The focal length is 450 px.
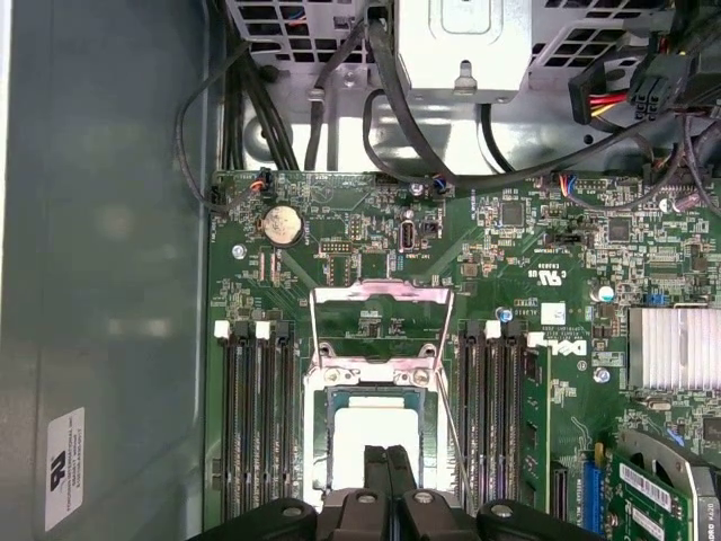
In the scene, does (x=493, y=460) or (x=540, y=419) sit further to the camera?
(x=493, y=460)

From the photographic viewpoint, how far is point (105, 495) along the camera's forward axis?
0.148 meters

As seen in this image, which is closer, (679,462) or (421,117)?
(679,462)

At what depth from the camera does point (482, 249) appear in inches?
9.42

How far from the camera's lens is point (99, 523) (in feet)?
0.477

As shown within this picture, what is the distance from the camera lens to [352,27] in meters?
0.214

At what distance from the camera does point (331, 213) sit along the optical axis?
0.787 feet

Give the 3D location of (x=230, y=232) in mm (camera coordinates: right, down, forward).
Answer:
(-70, -23, 240)

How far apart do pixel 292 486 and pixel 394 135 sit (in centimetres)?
20.0

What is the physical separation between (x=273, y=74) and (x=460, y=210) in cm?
13.3

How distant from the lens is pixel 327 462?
0.231 metres

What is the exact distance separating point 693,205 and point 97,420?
0.295m

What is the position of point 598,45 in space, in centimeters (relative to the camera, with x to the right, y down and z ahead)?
(12.2, -11.8, 22.5)

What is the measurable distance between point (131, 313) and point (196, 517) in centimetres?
13.2

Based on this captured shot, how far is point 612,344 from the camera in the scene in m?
0.237

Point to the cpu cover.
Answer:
(382, 289)

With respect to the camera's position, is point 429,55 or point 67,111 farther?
point 429,55

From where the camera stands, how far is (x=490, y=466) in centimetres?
23.3
